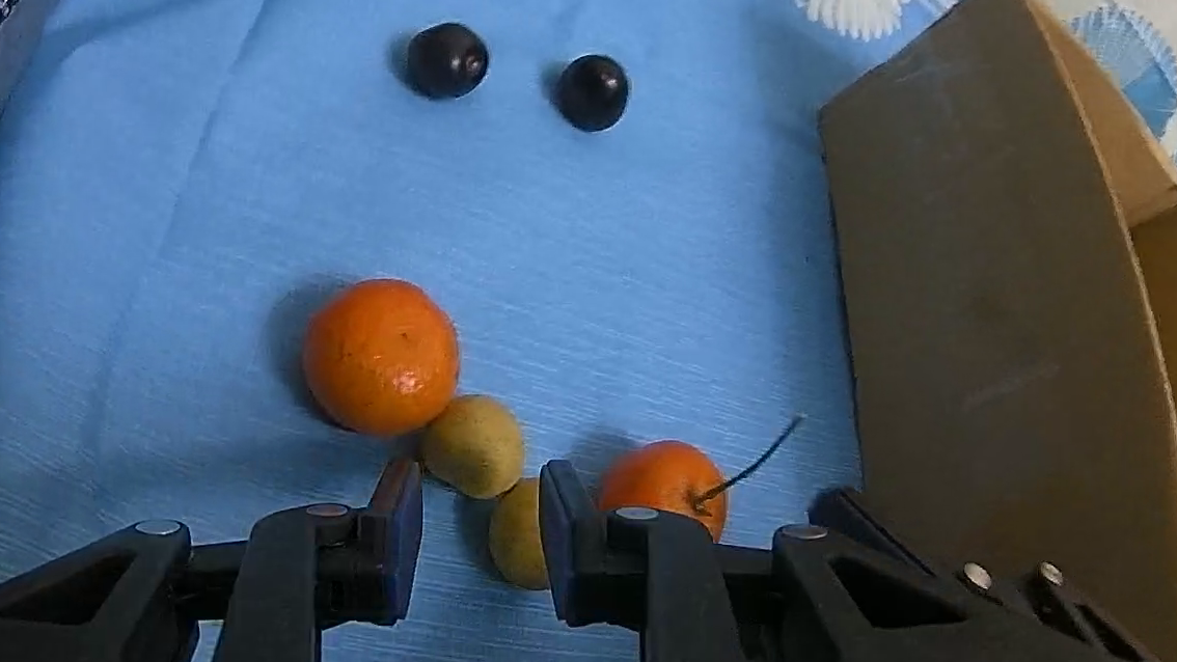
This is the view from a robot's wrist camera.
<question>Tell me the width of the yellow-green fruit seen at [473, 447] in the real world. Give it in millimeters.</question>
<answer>About 25 millimetres.</answer>
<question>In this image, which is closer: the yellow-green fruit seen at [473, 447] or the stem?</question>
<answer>The yellow-green fruit.</answer>
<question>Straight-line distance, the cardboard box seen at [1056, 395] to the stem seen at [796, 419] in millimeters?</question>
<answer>About 101 millimetres.</answer>
